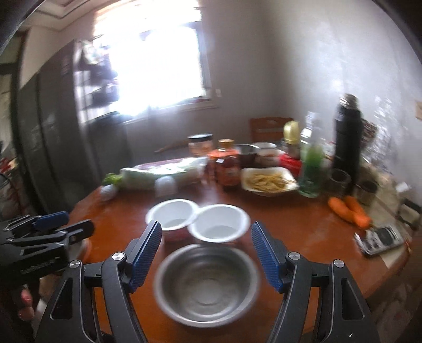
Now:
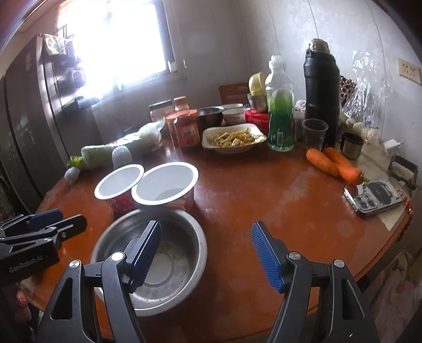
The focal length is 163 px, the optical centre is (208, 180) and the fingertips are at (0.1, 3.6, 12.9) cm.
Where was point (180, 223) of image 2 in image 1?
[232, 258]
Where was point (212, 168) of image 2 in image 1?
[252, 209]
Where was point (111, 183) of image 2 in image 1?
[164, 214]
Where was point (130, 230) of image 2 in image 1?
[189, 261]
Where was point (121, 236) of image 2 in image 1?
[180, 265]
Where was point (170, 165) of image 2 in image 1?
[222, 206]
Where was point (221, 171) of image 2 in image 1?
[259, 212]
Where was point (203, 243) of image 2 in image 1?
[253, 274]
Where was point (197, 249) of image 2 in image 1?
[248, 279]
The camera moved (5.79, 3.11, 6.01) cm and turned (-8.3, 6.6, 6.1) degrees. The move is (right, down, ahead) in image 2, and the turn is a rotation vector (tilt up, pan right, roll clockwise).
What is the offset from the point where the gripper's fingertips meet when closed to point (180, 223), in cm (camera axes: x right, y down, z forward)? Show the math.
Match in image 1: (232, 258)
Lens distortion: too large to triangulate
Depth ≈ 19.4 cm
Right of the camera ≈ -3.5 cm
Down from the camera ≈ 5.3 cm
Offset = (right, down, depth) − fingertips = (-3.5, 5.3, 19.4) − (0.1, 3.6, 12.9) = (-3.6, 1.7, 6.5) cm
Between the fingers? no
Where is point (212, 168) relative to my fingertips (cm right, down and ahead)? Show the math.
Match in image 1: (252, 209)
Lens distortion: too large to triangulate
Depth ≈ 35.8 cm
Right of the camera ≈ 1.1 cm
Down from the camera ≈ -2.7 cm
Offset = (right, down, depth) − fingertips = (1.1, -2.7, 35.8) − (0.1, 3.6, 12.9) = (1.0, -6.3, 22.9) cm
Between the fingers? no
